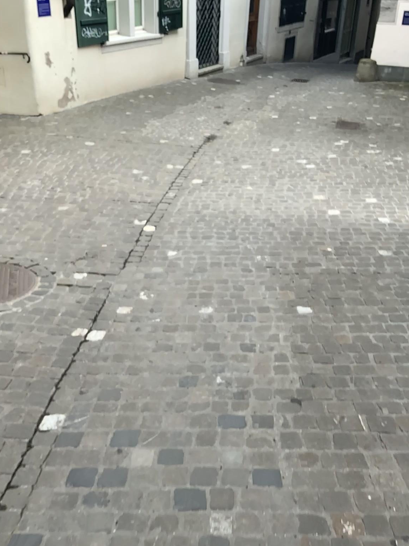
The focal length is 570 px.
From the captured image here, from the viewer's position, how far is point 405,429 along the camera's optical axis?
2.28 metres

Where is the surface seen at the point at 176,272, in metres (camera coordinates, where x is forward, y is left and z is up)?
(3.87, 0.19, 0.00)

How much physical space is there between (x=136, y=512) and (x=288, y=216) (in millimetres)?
3382

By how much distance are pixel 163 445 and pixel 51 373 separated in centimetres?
77

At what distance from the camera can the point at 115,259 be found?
407cm

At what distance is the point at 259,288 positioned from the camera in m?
3.62

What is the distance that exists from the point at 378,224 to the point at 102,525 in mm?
3549

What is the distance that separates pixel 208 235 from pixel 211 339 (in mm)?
1607

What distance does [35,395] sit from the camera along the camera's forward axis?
8.30 ft

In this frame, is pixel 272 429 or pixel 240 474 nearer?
pixel 240 474

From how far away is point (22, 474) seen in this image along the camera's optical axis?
206 centimetres

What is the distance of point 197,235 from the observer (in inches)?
177

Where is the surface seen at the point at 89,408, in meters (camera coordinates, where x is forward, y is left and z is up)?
(2.45, 0.50, -0.59)

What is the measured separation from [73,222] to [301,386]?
284 cm

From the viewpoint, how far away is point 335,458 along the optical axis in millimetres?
2119

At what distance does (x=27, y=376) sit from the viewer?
2660 mm

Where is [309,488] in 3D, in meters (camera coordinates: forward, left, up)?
(1.98, -0.37, -0.75)

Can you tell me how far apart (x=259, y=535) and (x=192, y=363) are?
3.64ft

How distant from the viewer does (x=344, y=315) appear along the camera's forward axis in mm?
3254
